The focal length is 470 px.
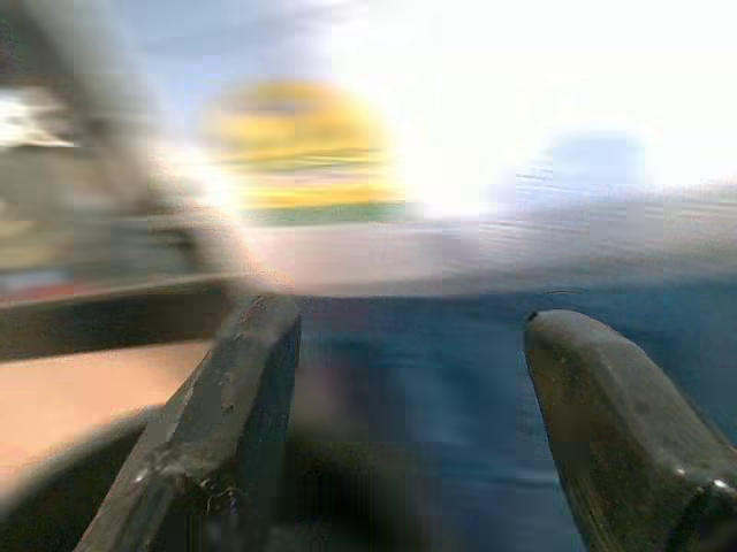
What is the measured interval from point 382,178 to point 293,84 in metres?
0.06

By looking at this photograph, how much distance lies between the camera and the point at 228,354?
0.07 meters

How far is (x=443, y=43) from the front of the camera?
19.1 cm

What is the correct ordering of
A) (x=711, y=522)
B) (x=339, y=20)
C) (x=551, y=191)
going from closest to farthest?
(x=711, y=522) → (x=339, y=20) → (x=551, y=191)

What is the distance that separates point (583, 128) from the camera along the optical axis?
0.693 feet

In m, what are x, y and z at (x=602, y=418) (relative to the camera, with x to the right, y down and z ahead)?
(0.034, 0.021, 0.069)

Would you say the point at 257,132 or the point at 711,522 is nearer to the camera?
the point at 711,522

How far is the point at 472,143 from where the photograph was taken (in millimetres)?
222

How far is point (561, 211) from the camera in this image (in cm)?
24.6

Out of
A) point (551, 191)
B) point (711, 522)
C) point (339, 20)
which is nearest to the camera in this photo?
point (711, 522)

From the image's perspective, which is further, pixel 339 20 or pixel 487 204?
pixel 487 204

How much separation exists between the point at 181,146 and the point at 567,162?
0.19 m

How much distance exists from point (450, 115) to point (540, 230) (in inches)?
3.42

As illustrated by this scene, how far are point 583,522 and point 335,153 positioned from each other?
19.3 centimetres

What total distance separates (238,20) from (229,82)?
0.094 feet

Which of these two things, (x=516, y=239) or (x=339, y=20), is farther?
(x=516, y=239)

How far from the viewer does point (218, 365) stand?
6.9 cm

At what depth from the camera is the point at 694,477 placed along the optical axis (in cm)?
5.5

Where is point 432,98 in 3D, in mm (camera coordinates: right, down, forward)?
(27, -78, 208)

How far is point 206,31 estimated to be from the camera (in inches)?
7.77

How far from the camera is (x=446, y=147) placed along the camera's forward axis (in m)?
0.22

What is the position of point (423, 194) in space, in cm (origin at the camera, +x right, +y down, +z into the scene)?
(2.7, -4.1, 24.7)

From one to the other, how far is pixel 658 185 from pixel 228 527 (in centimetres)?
24.4
